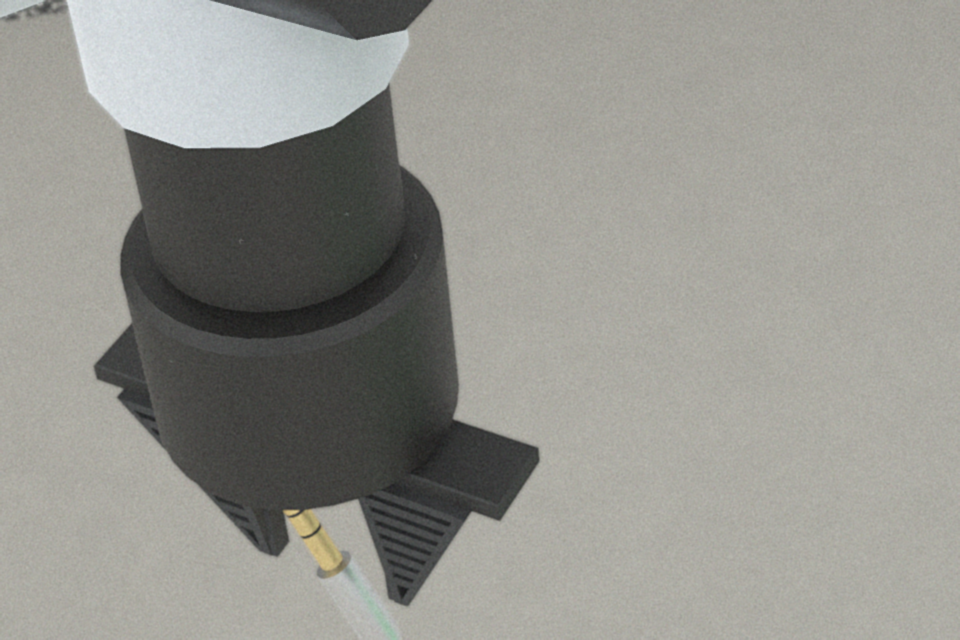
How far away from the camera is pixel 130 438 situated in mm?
2096

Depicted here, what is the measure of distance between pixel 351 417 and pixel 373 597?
0.347ft

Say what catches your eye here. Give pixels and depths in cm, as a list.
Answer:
- plug (345, 581): 57.8 cm

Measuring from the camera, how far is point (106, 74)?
439mm

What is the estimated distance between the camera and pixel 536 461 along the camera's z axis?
524mm

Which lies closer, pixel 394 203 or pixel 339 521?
pixel 394 203

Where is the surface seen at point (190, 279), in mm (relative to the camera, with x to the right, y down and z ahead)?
(-63, -9, 477)

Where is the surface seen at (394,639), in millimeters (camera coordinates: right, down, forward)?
(-23, 86, 589)

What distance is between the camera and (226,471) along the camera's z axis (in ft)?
1.66

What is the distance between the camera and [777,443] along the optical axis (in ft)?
6.81

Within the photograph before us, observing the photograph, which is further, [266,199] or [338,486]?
[338,486]

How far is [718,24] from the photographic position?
2627 millimetres

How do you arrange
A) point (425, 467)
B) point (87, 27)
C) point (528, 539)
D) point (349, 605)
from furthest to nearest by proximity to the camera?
point (528, 539)
point (349, 605)
point (425, 467)
point (87, 27)

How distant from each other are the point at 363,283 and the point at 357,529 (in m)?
1.53

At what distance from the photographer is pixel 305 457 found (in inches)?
19.56

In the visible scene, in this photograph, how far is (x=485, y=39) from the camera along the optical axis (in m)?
2.61

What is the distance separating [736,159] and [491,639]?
0.75 metres

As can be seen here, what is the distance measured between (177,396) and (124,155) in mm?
1987
